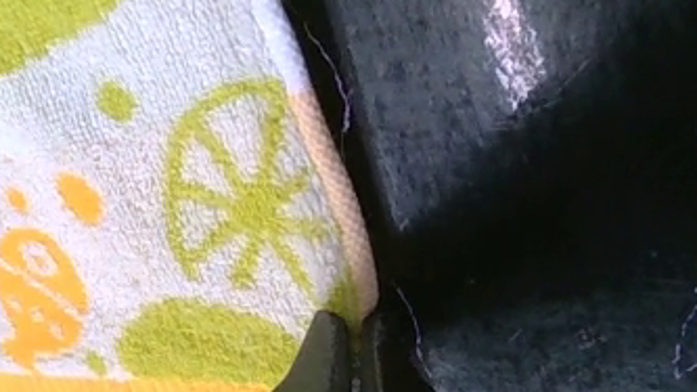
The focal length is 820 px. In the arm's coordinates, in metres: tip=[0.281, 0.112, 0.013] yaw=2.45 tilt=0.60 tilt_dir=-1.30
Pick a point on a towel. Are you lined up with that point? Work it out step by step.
Towel: pixel (7, 131)
Going straight down, the gripper lands at: (361, 326)
Error right in the image ≈ -0.077 m
Error up in the image ≈ 0.026 m
Image right, in the arm's axes = (cos(yaw), sin(yaw)) = (cos(2.45), sin(2.45)) = (-0.770, 0.638)
Image up, in the arm's axes = (-sin(yaw), cos(yaw)) = (-0.638, -0.770)
Move = error right * image right + error up * image up = -0.077 * (-0.770, 0.638) + 0.026 * (-0.638, -0.770) = (0.043, -0.069) m
Goal = tip + move = (0.281, 0.112) + (0.043, -0.069) = (0.324, 0.043) m
Length of the move = sqrt(0.043^2 + (-0.069)^2) = 0.081 m
Lined up (within 0.02 m)? 0.081 >= 0.02, so no
